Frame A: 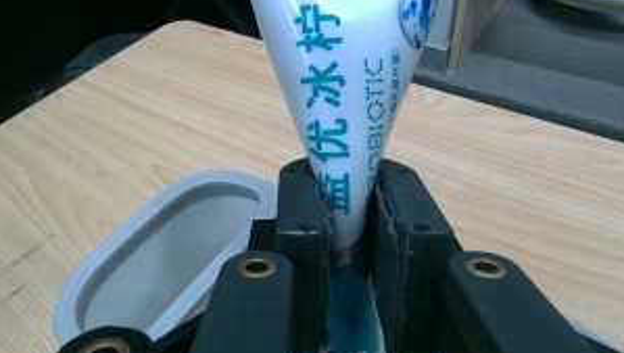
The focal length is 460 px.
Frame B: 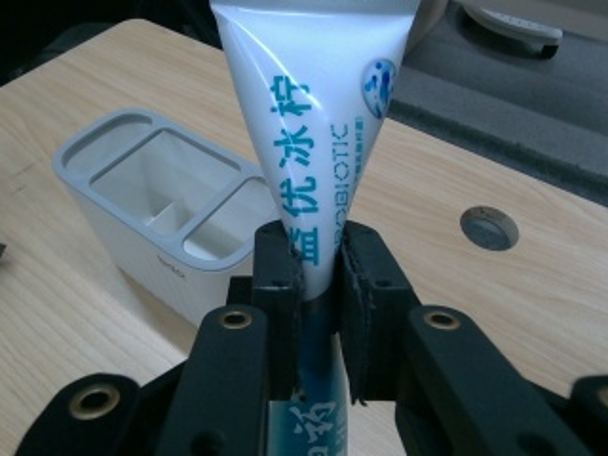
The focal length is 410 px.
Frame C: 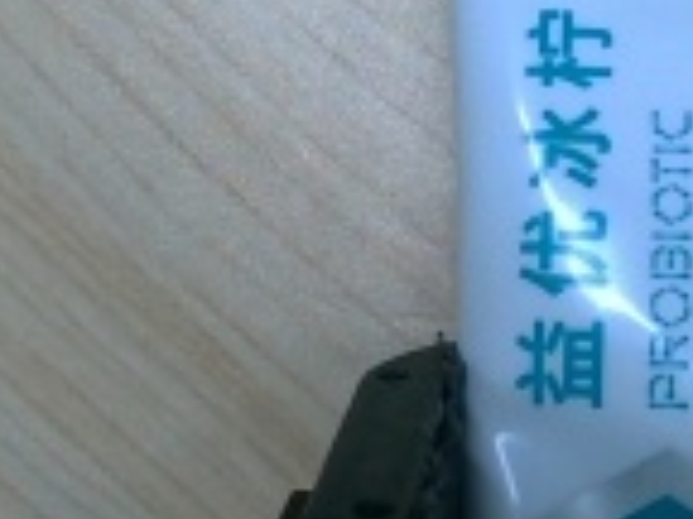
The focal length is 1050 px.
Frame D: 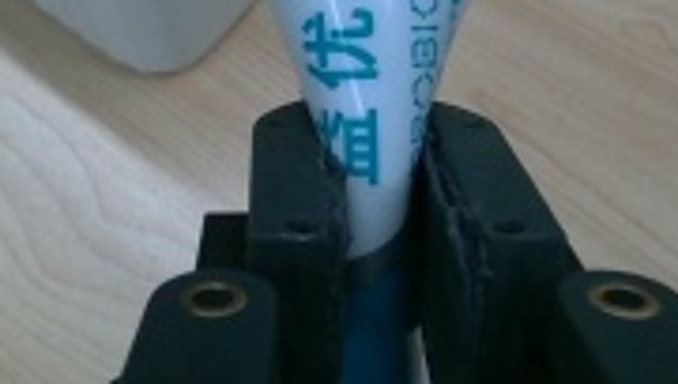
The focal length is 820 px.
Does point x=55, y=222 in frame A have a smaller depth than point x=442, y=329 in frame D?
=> no
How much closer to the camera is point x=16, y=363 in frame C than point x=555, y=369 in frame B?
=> 18.0 centimetres
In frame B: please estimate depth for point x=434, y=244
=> approx. 36.1 centimetres
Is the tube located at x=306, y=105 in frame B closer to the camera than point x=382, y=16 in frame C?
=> yes
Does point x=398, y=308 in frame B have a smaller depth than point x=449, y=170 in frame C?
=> yes
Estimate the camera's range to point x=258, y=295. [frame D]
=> approx. 7.1 centimetres
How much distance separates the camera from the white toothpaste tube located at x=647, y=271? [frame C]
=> approx. 8.2 centimetres
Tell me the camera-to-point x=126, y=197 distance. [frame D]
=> approx. 26.2 centimetres
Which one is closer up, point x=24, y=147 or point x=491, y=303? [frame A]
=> point x=491, y=303
